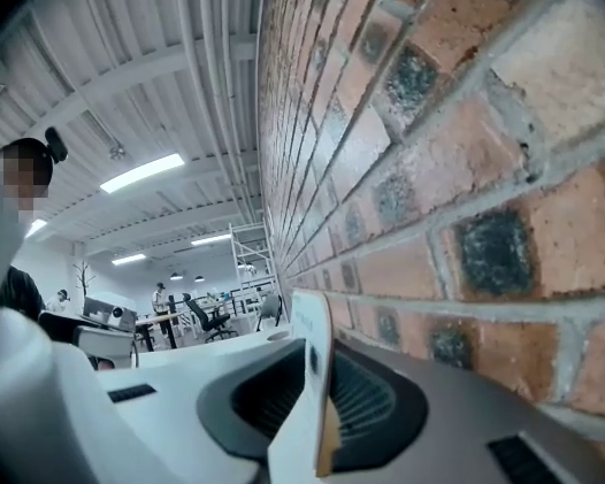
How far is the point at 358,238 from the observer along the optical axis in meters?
0.194

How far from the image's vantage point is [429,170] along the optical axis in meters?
0.089

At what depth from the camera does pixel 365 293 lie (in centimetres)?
19.9

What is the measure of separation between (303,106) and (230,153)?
2.112 meters

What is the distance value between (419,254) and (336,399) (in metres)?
0.111

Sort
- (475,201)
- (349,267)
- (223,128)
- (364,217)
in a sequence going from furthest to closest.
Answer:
1. (223,128)
2. (349,267)
3. (364,217)
4. (475,201)

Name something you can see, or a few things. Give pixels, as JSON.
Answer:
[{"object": "card stand", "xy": [300, 419]}]

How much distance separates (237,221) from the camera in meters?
4.116

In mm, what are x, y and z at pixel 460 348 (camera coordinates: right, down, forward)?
(104, 71, 76)

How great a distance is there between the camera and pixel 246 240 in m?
3.191

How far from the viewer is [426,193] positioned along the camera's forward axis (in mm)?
96

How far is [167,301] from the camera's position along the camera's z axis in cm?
388.1

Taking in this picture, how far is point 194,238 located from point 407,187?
4726mm

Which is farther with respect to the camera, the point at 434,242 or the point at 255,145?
the point at 255,145

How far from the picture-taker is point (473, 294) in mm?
70

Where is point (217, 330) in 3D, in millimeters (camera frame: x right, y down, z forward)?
(-1825, 1842, 3273)

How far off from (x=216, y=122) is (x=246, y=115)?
47.1cm

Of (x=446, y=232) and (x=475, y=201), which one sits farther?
(x=446, y=232)
